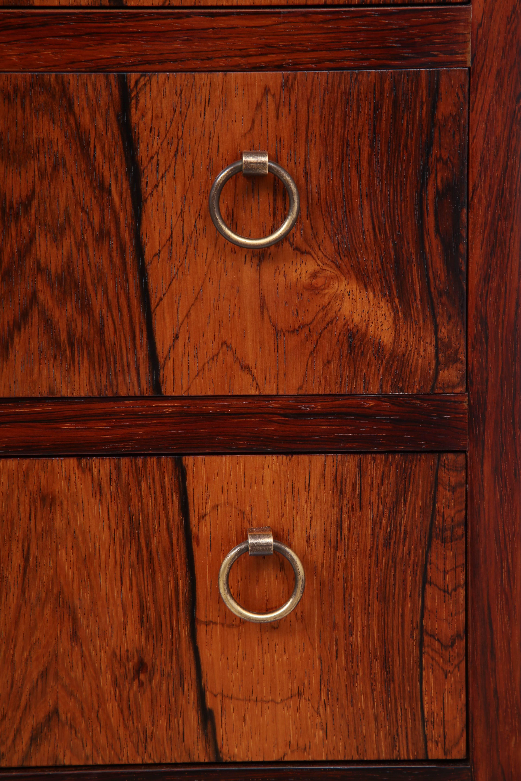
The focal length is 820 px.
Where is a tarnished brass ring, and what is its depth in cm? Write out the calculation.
Location: (254, 172)
Opposite edges: (209, 198), (298, 211)
Span in the image = √((298 − 209)² + (211 − 198)²) = 90 px
Physical span ≈ 4.2 cm
Distance from the camera = focal length × physical span ÷ span in the image = 820 × 4.2 ÷ 90 = 38.3 cm
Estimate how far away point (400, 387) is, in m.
0.401
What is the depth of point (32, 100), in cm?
38.8
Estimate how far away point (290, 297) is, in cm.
39.8
